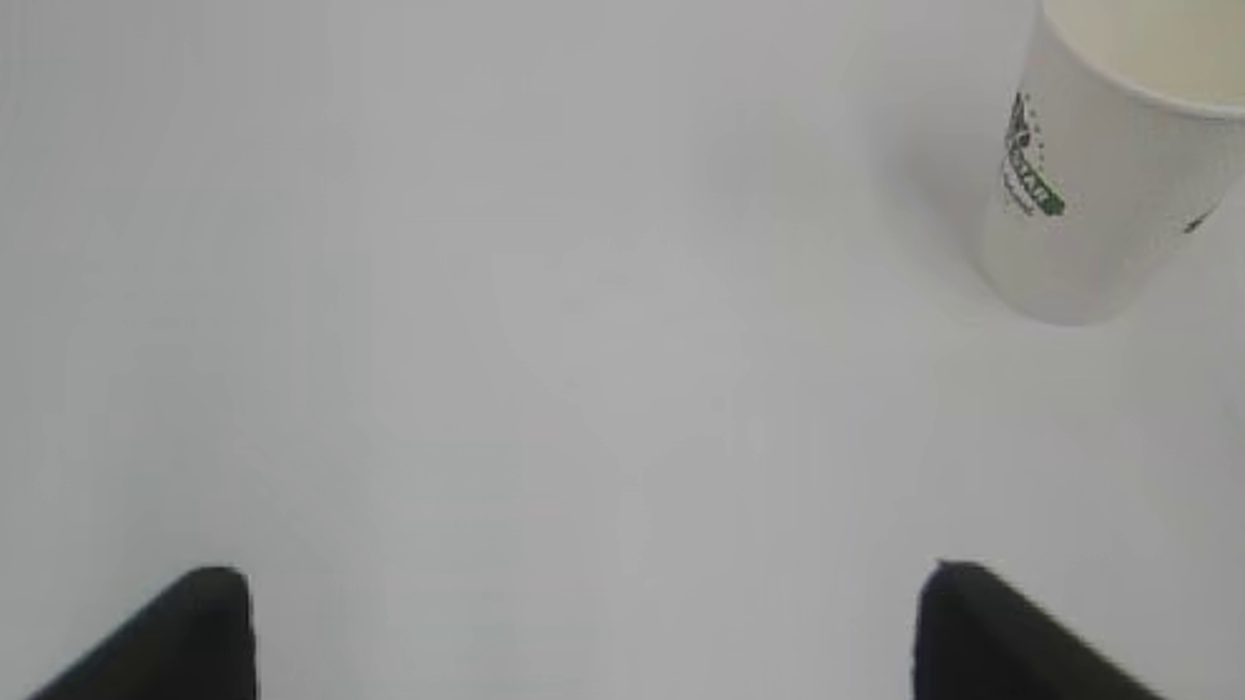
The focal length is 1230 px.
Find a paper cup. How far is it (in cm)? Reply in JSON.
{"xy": [1145, 124], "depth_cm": 35.6}
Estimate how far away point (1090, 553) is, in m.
0.39
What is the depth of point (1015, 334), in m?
0.44
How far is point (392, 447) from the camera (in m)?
0.40
